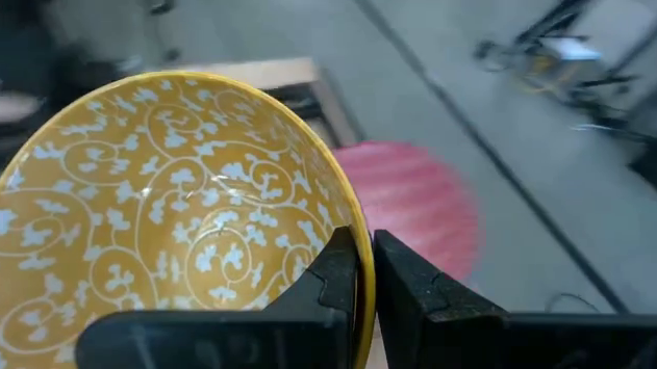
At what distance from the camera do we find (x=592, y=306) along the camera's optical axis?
147.7cm

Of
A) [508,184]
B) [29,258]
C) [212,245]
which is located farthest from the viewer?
[508,184]

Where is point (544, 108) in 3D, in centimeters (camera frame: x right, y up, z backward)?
(145.8, 51.4, -226.3)

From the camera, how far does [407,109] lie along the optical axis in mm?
1985

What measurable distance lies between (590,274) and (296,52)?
1.97 metres

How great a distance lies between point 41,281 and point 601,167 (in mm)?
2612

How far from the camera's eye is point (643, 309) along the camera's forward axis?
1520mm

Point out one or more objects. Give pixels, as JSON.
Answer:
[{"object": "pink bowl", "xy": [412, 205]}]

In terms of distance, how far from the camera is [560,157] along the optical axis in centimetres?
201.2

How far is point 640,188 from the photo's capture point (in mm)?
1994

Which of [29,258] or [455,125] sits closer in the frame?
[29,258]

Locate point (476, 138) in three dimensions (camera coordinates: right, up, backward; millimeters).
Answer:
(862, 267, -1961)

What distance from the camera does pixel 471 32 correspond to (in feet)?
8.73

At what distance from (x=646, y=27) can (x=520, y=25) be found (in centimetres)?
84.3

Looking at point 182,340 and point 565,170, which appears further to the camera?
point 565,170

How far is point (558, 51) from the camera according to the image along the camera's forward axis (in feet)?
7.74

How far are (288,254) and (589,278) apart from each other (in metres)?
1.92

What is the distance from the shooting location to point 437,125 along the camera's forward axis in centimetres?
196.1
